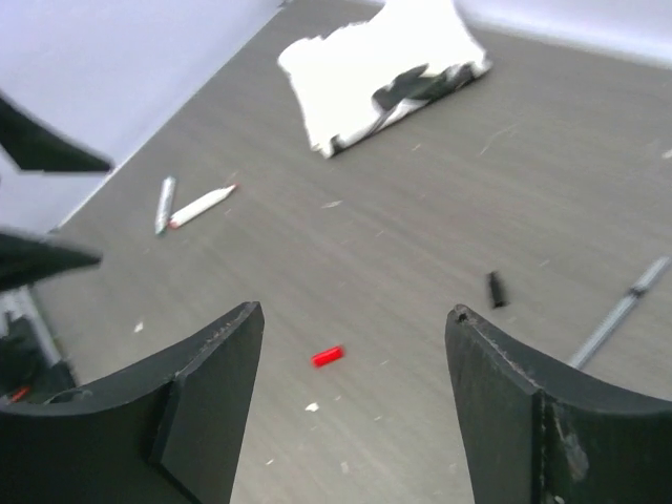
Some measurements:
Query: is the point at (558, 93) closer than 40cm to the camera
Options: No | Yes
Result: No
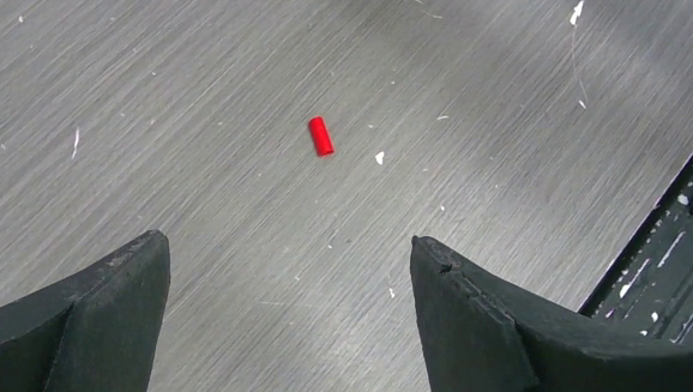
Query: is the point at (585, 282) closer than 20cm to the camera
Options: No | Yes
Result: No
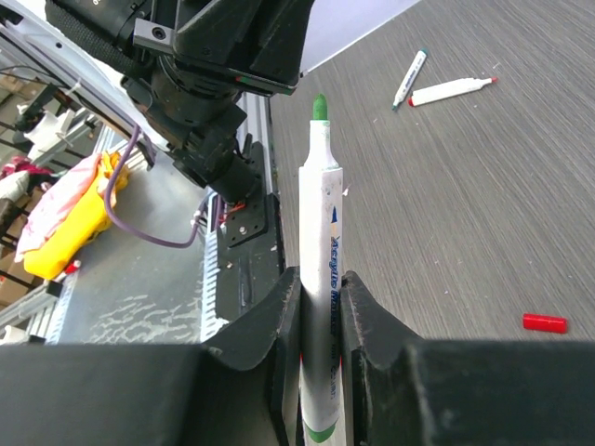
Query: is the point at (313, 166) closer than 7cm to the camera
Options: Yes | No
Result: No
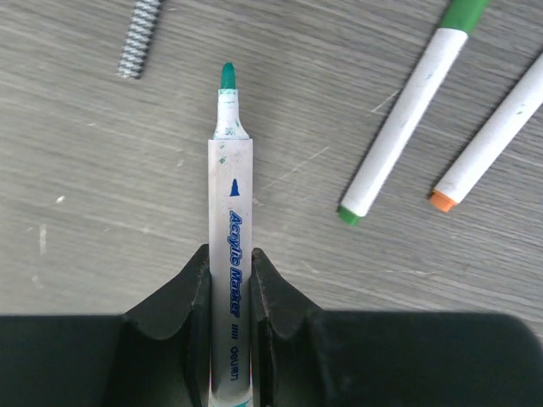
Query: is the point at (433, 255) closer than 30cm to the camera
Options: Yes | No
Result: Yes
